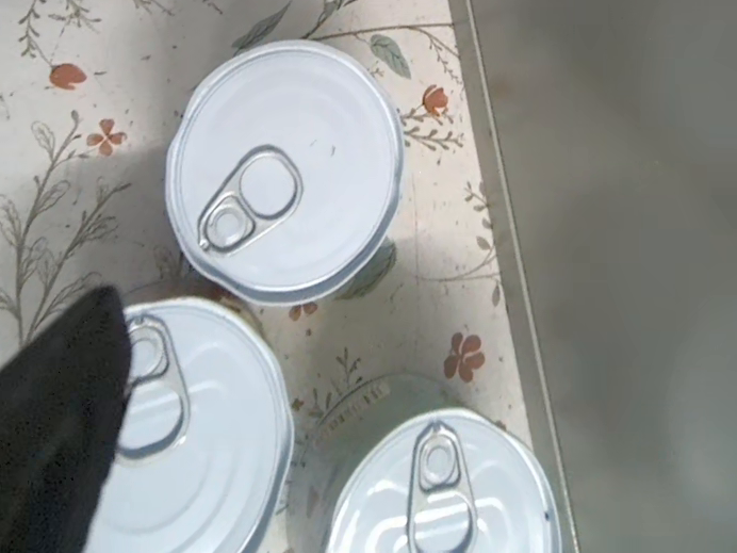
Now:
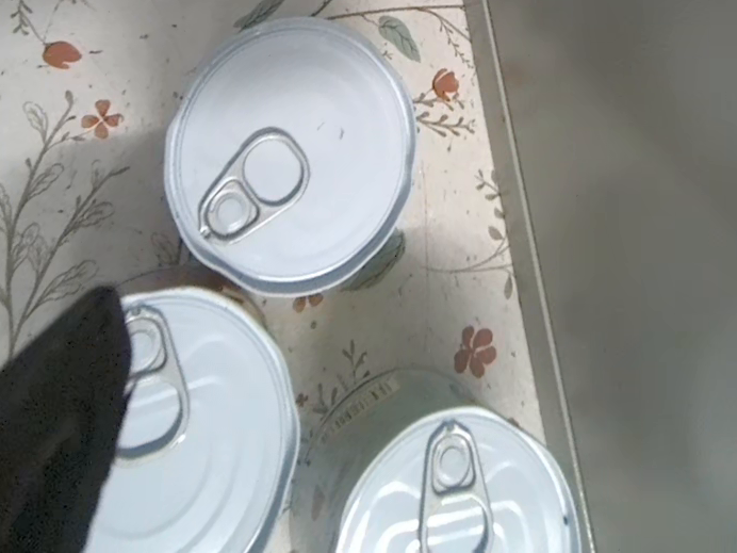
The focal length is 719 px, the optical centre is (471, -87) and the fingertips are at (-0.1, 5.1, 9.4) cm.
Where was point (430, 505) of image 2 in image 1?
[417, 502]
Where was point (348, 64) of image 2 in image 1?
[339, 83]
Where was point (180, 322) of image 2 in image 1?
[181, 330]
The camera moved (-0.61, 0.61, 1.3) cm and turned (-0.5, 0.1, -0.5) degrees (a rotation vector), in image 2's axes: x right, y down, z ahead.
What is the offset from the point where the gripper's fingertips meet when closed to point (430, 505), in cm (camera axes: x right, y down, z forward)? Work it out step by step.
In image 1: (417, 502)
Lens distortion: small
Without the rotation = (417, 502) rotated by (0.5, -0.1, 0.5) degrees = (411, 491)
Disparity in x = 411 - 430 = -19 px
Pixels from centre = 411 - 471 = -60 px
Depth = (focal length * move right - pixels from centre * move ahead) / disparity = (719 * (-0.61) - (-60) * 1.3) / (-19) = (-438.59 - (-78)) / (-19) = -360.59 / (-19) = 19.0 cm
Right of the camera ≈ -1.1 cm
Down from the camera ≈ 14.6 cm
Offset = (right, down, depth) - fingertips = (-1.1, 14.6, 19.0) - (-0.1, 5.1, 9.4) = (-1.0, 9.5, 9.6) cm
Is that point where the fingertips would close? no
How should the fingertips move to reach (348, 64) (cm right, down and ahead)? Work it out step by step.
In image 1: (339, 83)
Lens distortion: small, but non-square pixels can throw off triangulation
Depth ≈ 23.1 cm
Right of the camera ≈ -4.0 cm
Down from the camera ≈ 4.5 cm
Offset = (right, down, depth) - fingertips = (-4.0, 4.5, 23.1) - (-0.1, 5.1, 9.4) = (-3.9, -0.6, 13.7) cm
Is that point where the fingertips would close? no
